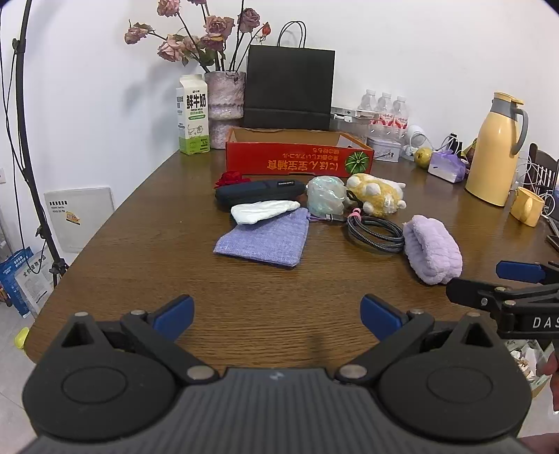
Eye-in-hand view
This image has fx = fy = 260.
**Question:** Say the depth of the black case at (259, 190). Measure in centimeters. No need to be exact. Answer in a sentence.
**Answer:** It's roughly 39cm from the lens.

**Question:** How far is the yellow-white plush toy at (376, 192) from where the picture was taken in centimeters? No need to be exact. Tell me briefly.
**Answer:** Close to 35cm.

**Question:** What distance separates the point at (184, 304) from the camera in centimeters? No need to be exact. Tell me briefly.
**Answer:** Roughly 13cm.

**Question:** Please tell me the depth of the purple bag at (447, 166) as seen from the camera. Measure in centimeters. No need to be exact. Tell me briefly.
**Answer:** 64cm or so.

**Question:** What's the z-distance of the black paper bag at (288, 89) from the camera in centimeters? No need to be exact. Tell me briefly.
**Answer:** Estimated at 67cm.

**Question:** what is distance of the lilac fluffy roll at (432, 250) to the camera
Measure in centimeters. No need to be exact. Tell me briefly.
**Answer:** Somewhere near 25cm.

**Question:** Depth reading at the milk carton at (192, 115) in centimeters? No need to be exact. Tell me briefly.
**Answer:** Somewhere near 64cm.

